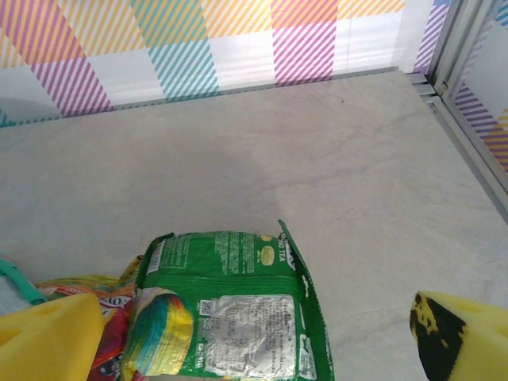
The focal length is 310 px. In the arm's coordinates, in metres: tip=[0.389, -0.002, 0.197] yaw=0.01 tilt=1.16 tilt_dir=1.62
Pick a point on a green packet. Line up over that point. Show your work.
Green packet: at (228, 309)
Going straight down, the gripper lands: below the picture
Error right in the picture ~ -0.033 m
Error up in the picture ~ 0.052 m
Picture right, in the arm's axes = (cos(yaw), sin(yaw)) = (cos(0.01), sin(0.01)) = (1.000, 0.010)
Picture up, in the arm's axes = (-sin(yaw), cos(yaw)) = (-0.010, 1.000)
Move = error right * picture right + error up * picture up = -0.033 * (1.000, 0.010) + 0.052 * (-0.010, 1.000) = (-0.034, 0.052) m
New position = tip + move = (0.389, -0.002) + (-0.034, 0.052) = (0.355, 0.050) m
Distance to move = sqrt((-0.034)**2 + 0.052**2) = 0.062 m
Lined up before the move (within 0.02 m)? 0.062 >= 0.02, so no
